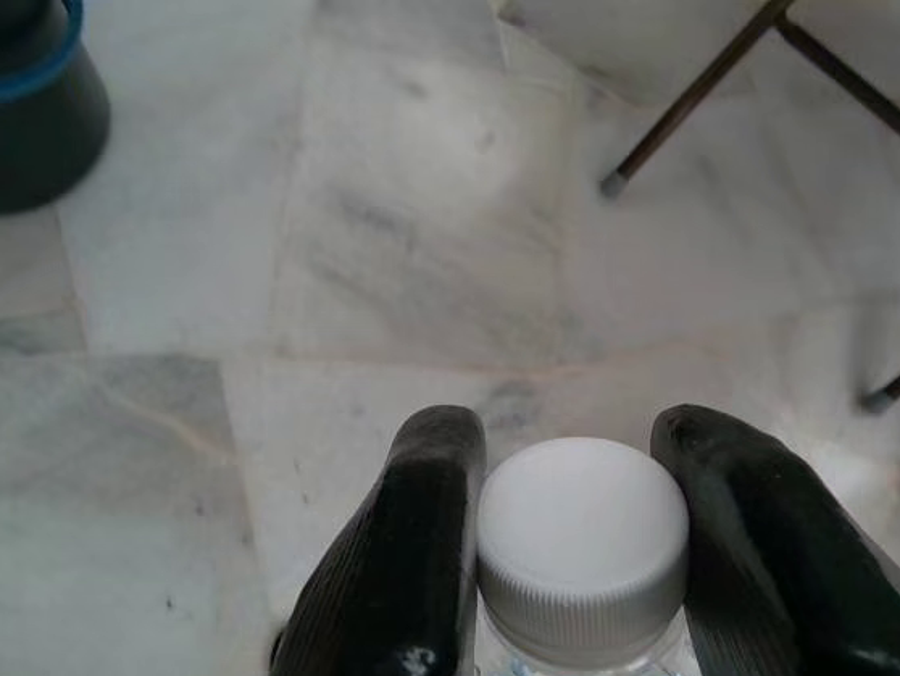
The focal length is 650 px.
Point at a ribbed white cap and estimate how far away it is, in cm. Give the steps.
Location: (583, 523)
Endpoints: (583, 439), (583, 668)
Apparent size = 668 - 439 = 229 px
True size ≈ 2.9 cm
Distance = focal length * true size / apparent size = 650 * 2.9 / 229 = 8.2 cm
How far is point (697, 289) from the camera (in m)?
0.81
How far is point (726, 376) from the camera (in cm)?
80.0
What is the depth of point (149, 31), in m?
0.78
